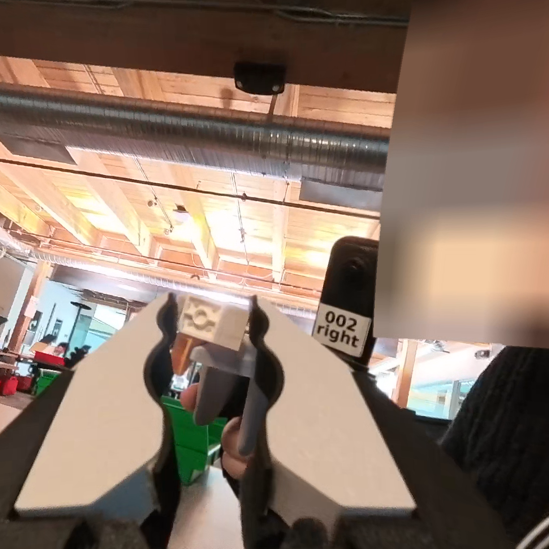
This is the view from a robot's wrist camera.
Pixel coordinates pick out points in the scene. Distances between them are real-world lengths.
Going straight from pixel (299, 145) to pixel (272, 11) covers 73.2 cm.
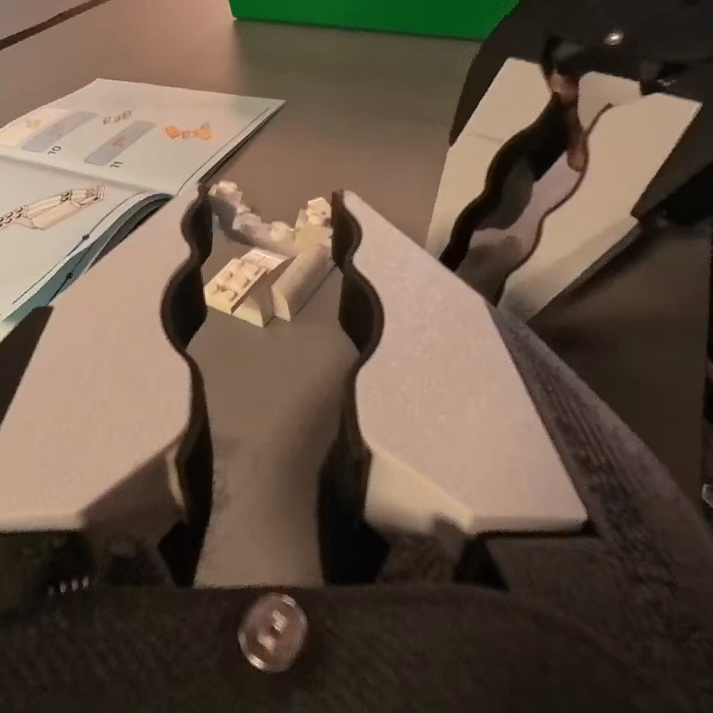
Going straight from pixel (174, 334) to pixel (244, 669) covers 5.1 cm.
